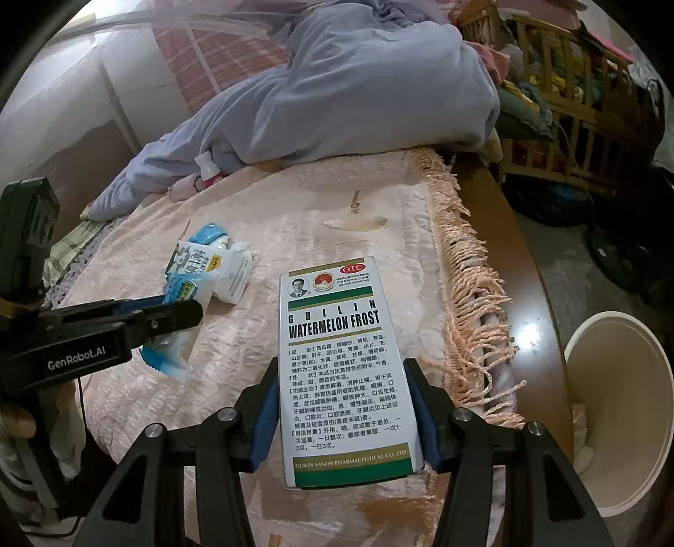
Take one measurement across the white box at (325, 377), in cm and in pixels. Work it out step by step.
True size ≈ 4.7 cm
Endpoints: (280, 386), (402, 363)
Size in pixels = √((402 - 280)² + (386 - 363)²) = 124 px
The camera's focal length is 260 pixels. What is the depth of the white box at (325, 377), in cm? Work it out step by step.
Distance from the camera = focal length × true size / size in pixels = 260 × 4.7 / 124 = 9.9 cm
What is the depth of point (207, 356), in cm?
22.1
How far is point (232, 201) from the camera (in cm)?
45.3
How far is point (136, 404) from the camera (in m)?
0.203
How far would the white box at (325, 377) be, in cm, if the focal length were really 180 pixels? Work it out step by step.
Distance from the camera = focal length × true size / size in pixels = 180 × 4.7 / 124 = 6.8 cm
